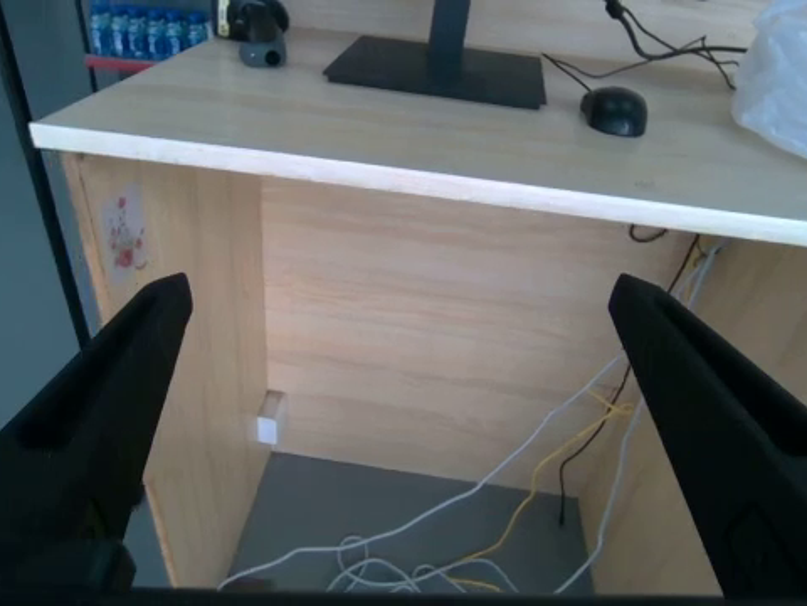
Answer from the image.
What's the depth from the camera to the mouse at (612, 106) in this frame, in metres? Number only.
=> 0.459
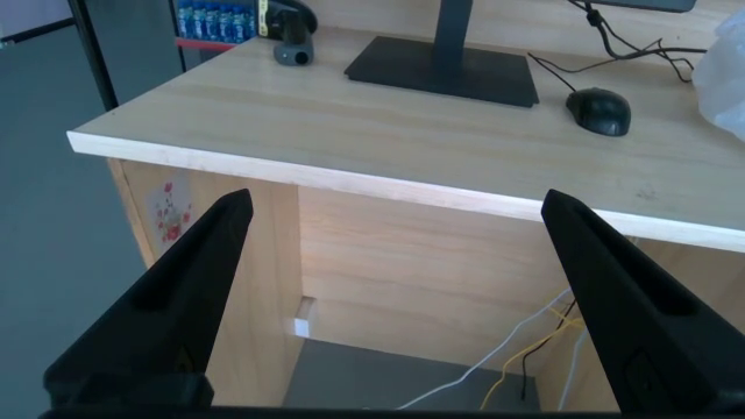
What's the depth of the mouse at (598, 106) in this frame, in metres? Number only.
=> 0.368
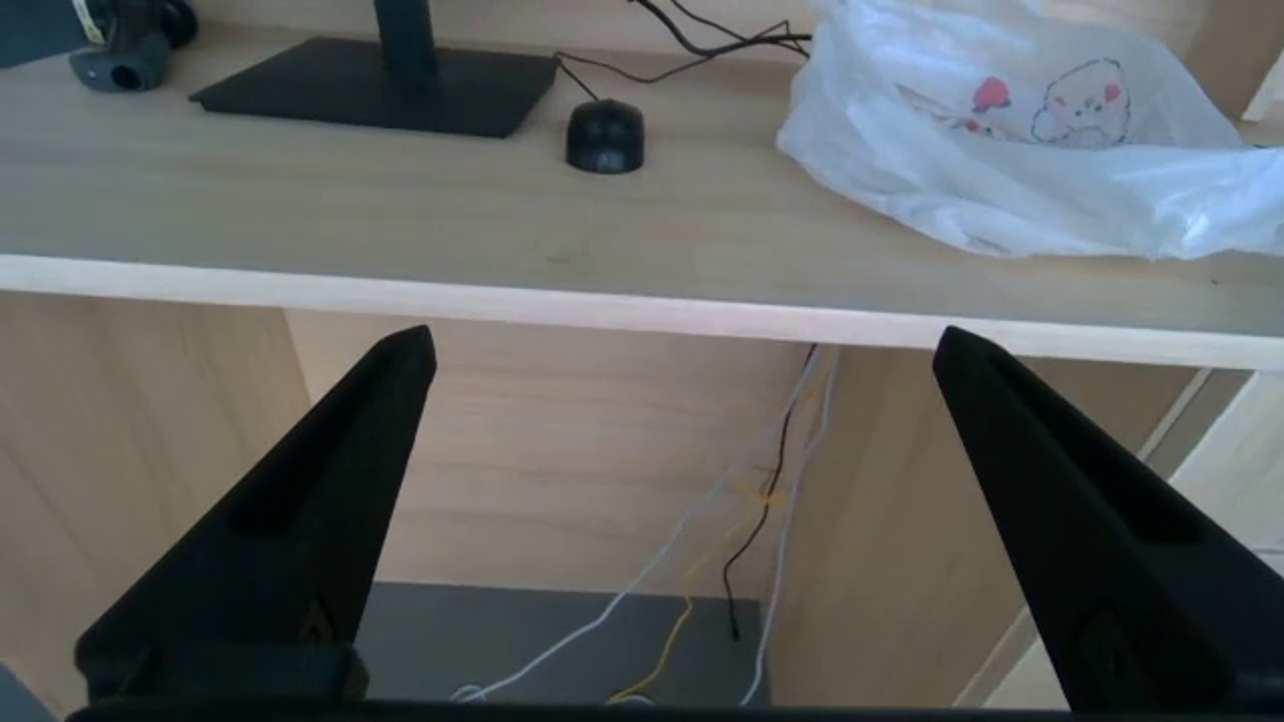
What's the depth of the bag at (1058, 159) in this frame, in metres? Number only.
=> 0.285
